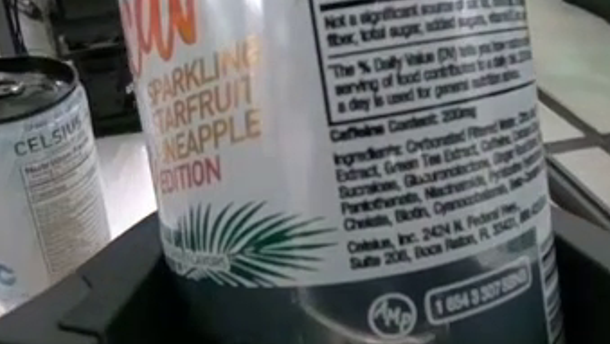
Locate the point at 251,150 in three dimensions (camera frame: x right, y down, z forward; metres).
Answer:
(-0.006, -0.003, 0.066)

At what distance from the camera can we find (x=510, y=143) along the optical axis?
0.229 feet

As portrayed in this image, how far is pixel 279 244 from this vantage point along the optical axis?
66 mm

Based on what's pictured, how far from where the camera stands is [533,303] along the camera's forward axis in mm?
72

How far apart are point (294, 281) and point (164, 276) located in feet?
0.07

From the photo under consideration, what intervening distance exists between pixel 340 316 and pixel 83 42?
1.692 feet

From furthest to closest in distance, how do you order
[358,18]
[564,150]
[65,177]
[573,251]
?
[564,150], [65,177], [573,251], [358,18]

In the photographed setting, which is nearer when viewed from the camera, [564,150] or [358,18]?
[358,18]

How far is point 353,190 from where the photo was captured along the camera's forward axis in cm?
6.4

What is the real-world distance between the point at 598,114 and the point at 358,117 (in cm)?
239.4

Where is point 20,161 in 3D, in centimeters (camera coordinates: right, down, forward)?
(-10.5, -0.4, 21.2)

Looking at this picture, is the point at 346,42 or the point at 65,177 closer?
the point at 346,42

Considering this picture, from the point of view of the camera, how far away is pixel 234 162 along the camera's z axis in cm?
6.7

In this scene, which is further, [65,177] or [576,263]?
[65,177]

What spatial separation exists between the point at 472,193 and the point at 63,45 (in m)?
0.53

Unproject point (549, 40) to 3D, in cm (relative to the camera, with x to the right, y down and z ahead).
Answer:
(119.5, -64.4, 278.7)

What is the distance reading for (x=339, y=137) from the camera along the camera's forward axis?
0.208 feet

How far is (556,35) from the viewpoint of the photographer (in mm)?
2857

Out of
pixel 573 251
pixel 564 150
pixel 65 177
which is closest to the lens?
pixel 573 251

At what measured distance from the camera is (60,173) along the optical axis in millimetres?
225

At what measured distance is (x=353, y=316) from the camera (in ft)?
0.21

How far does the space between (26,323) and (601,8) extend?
3622 millimetres

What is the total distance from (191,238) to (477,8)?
0.145 ft
